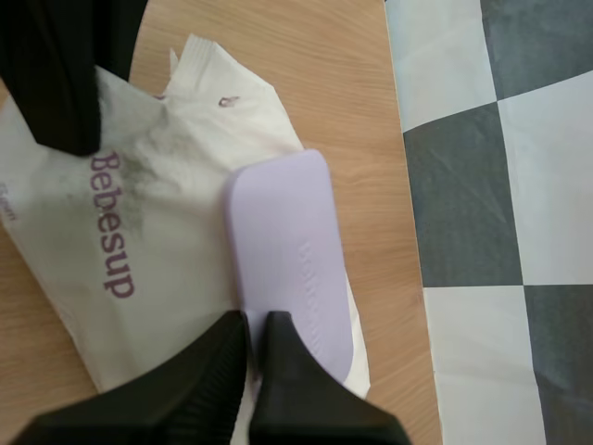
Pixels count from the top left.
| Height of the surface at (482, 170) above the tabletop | 6.6 centimeters |
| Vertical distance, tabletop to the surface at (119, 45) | 8.4 centimeters |
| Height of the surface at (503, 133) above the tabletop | 8.7 centimeters |
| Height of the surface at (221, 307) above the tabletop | 8.6 centimeters |
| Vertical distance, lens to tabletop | 19.4 centimeters |
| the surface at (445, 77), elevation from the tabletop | 4.8 centimeters |
